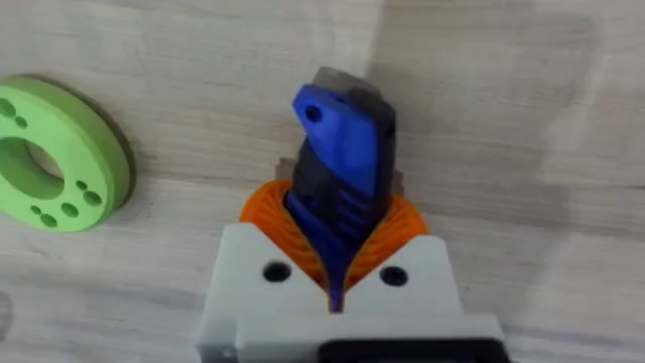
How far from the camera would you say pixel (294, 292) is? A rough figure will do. 13 cm.
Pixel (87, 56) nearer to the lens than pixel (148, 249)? Yes.
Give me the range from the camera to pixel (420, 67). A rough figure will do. 17 cm.
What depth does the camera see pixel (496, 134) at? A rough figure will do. 18 cm.
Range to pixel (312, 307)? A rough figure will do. 12 cm.
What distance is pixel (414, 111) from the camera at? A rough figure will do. 18 cm.
